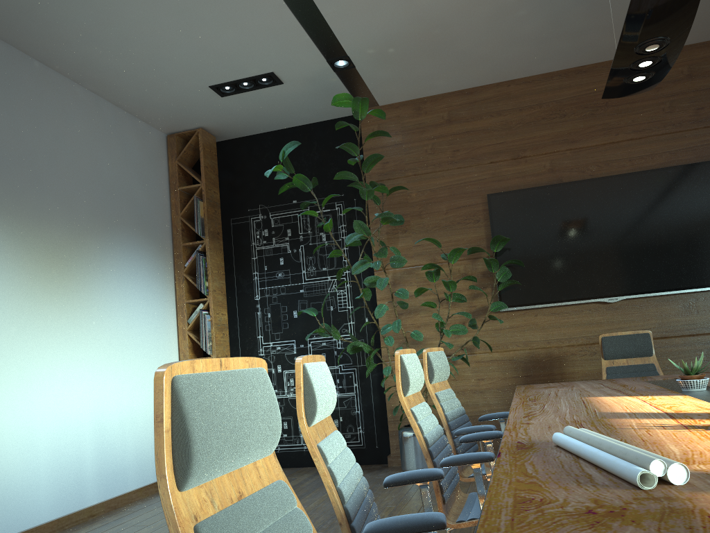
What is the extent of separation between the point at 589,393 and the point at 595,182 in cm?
302

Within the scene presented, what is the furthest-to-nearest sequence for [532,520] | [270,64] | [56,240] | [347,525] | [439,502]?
[270,64]
[56,240]
[439,502]
[347,525]
[532,520]

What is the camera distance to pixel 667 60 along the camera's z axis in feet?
10.8

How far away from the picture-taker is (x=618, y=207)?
18.7 feet

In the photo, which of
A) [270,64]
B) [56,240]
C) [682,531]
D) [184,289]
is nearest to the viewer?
[682,531]

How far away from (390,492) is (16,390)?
2919 millimetres

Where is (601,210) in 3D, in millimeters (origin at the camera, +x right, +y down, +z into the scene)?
(2302, -786, 5736)

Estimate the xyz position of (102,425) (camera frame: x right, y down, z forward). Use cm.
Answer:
(-215, 112, 525)

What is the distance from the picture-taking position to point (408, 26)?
4961 mm

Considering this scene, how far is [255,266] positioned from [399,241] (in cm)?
166

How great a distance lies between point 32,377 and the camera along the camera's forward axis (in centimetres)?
456

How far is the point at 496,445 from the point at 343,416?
62.2 inches

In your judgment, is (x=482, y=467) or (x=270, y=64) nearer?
(x=482, y=467)

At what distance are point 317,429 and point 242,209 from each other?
211 inches

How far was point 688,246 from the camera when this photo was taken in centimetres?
551

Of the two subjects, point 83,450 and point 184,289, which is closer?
point 83,450

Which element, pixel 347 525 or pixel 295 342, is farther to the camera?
pixel 295 342

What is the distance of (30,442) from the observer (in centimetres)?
448

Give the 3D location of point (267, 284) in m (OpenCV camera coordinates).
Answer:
(-0.97, -0.11, 6.79)

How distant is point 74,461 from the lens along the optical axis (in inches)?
192

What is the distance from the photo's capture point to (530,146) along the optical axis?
19.8 feet

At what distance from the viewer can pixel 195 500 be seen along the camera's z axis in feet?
3.29

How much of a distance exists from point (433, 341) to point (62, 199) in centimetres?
360
